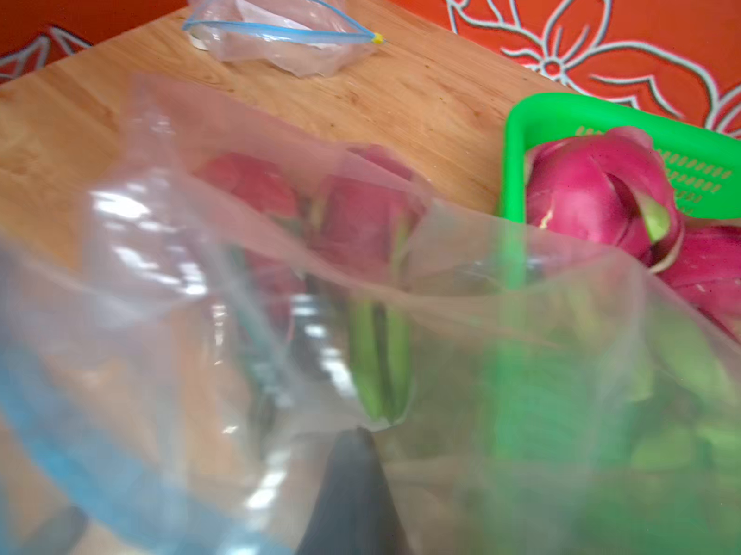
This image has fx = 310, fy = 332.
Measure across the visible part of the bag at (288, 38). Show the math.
True size ≈ 24.5 cm
Opposite edges: (191, 38), (382, 38)
Size in the image = 382 − 191 = 191 px
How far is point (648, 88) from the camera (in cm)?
43.4
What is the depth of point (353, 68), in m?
0.423
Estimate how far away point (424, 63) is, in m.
0.448
